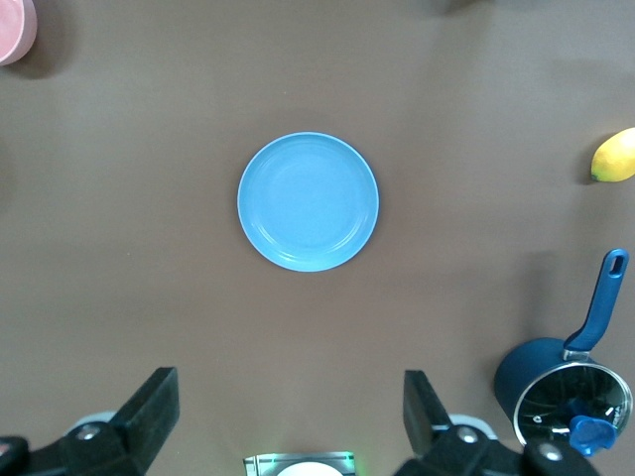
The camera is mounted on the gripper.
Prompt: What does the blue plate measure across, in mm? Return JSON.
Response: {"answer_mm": 200}

